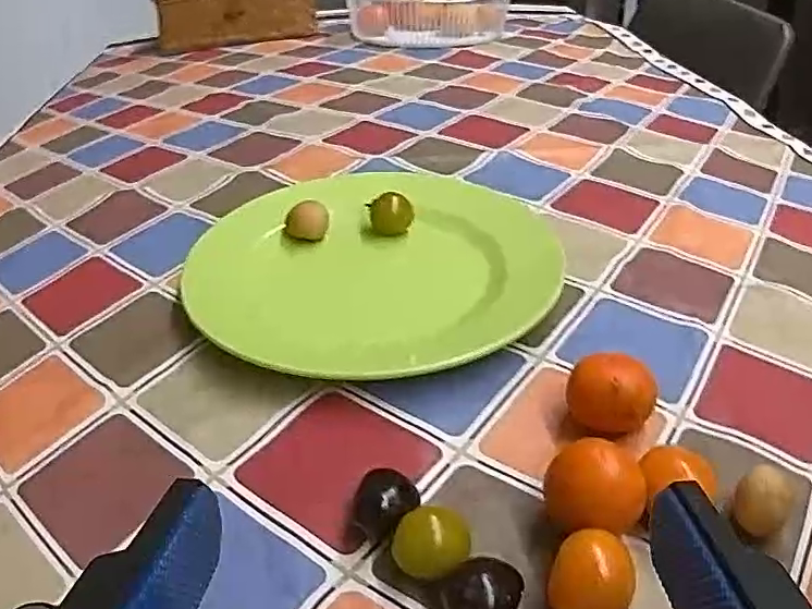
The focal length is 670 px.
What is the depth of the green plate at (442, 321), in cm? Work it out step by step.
Physical size: about 21.7 cm
Opposite edges: (177, 286), (565, 268)
Size in pixels = sqrt((565 - 177)^2 + (286 - 268)^2) = 388 px
Distance from the camera = focal length * physical size / size in pixels = 670 * 21.7 / 388 = 37.5 cm
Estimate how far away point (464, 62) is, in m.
0.82
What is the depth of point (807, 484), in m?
0.26
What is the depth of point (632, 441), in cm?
28.6
